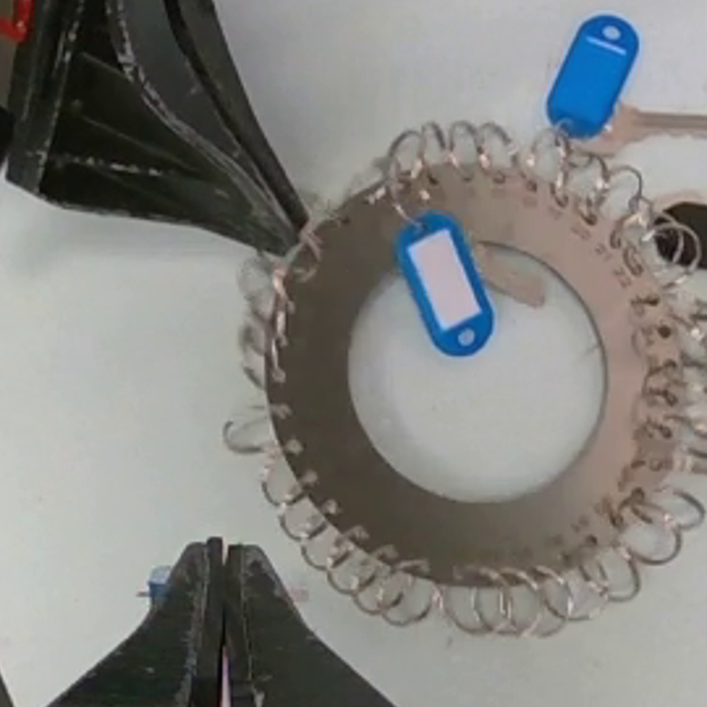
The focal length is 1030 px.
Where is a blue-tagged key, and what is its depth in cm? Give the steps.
Position in the image: (435, 255)
Edge pixels: (419, 217), (474, 353)
Span in the image = sqrt((474 - 419)^2 + (353 - 217)^2) = 147 px
Actual span: about 4.8 cm
Depth = focal length * actual span / span in the image = 1030 * 4.8 / 147 = 33.6 cm
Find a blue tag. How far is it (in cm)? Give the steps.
Position in the image: (603, 53)
Edge pixels: (567, 132), (619, 18)
Span in the image = sqrt((619 - 567)^2 + (132 - 18)^2) = 125 px
Actual span: about 4.4 cm
Depth = focal length * actual span / span in the image = 1030 * 4.4 / 125 = 36.3 cm
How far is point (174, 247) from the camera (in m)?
0.34
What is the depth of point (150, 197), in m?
0.30
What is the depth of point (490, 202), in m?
0.34
